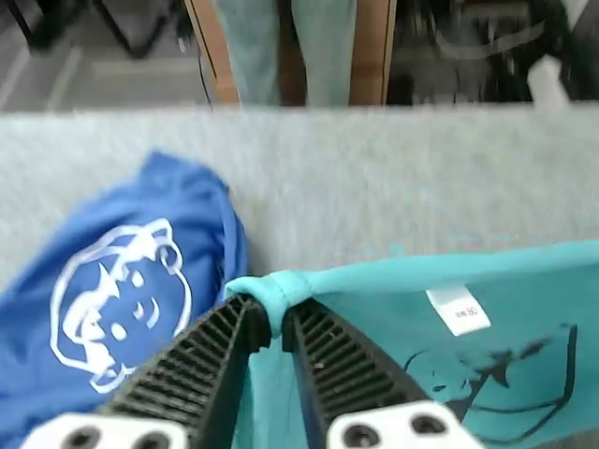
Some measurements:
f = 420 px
3D distance between the point at (x=337, y=16) and the crumpled blue shirt at (x=122, y=298) (centimeters) ... 77.4
the crumpled blue shirt at (x=122, y=298) vs the point at (x=379, y=376) nearer ... point at (x=379, y=376)
depth reading for the point at (x=72, y=177) (centimeters) ... 49.5
farther item, the point at (x=16, y=121) vs the point at (x=192, y=296) ... point at (x=16, y=121)
sensor-to-point at (x=333, y=81) distance (centimeters) ... 103.2
